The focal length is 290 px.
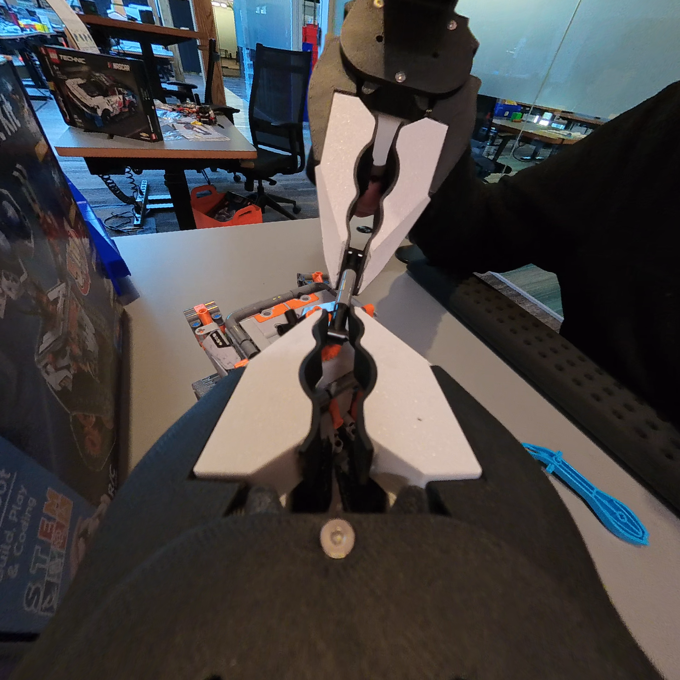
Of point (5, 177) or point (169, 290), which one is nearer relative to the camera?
point (5, 177)

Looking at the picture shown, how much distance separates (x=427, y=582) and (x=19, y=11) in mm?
7827

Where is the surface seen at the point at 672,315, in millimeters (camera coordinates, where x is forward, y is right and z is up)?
(266, 310, 23)

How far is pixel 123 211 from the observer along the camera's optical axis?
215.8cm

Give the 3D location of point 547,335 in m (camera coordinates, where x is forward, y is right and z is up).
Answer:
(0.367, 0.266, 0.006)

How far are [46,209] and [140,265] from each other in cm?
24.3

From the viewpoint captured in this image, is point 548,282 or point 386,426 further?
point 548,282

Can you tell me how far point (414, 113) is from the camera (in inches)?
6.16

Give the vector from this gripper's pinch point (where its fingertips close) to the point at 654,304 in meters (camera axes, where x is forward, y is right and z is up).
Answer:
(0.124, 0.304, 0.019)

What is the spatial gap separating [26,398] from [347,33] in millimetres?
239

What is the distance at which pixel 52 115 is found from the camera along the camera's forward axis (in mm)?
3517

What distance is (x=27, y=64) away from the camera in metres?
3.900

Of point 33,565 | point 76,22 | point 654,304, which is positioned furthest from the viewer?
point 76,22

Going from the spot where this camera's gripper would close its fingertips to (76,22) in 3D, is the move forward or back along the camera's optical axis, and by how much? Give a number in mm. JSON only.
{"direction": "forward", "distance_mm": 1145}

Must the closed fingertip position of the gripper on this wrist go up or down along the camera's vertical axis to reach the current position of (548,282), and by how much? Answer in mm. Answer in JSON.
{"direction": "up", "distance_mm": 405}

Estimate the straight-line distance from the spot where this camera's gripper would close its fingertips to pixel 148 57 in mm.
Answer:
2818

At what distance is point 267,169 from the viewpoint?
6.061 feet

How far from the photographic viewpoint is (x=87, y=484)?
0.552ft

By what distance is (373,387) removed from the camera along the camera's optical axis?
0.284ft

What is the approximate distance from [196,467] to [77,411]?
17.1 cm

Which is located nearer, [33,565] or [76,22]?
[33,565]

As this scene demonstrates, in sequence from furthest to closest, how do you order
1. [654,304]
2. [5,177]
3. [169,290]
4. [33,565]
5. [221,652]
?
[169,290]
[654,304]
[5,177]
[33,565]
[221,652]

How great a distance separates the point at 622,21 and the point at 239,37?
593.6cm

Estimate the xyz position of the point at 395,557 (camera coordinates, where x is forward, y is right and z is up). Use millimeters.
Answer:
(47, 9, -36)

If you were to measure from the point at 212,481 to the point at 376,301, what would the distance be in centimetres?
37.4

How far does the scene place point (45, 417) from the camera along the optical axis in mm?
143

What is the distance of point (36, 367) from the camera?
0.146 metres
